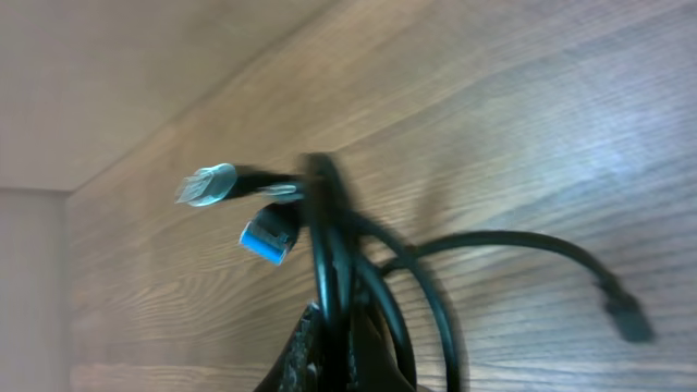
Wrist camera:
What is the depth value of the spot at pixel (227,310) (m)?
0.461 metres.

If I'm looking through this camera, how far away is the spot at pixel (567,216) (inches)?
9.8 inches.

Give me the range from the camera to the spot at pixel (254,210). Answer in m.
0.442 metres.

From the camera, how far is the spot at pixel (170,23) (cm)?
37.5 centimetres.

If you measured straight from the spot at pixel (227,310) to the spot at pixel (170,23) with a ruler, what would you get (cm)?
34.8 centimetres.

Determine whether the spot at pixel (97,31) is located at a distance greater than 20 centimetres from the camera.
Yep.

